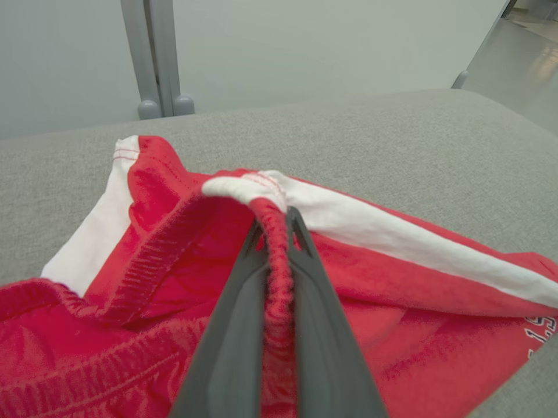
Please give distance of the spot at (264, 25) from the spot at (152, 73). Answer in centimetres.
Roughly 23.2 centimetres in a straight line.

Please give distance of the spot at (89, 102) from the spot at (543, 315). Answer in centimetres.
Roughly 64.4 centimetres in a straight line.

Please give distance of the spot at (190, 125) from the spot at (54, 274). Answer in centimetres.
Roughly 19.0 centimetres in a straight line.

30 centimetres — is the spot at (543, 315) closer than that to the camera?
Yes

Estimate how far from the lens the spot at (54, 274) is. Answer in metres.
Estimated at 0.146 metres.

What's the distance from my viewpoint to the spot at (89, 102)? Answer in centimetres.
48.2 centimetres or so.

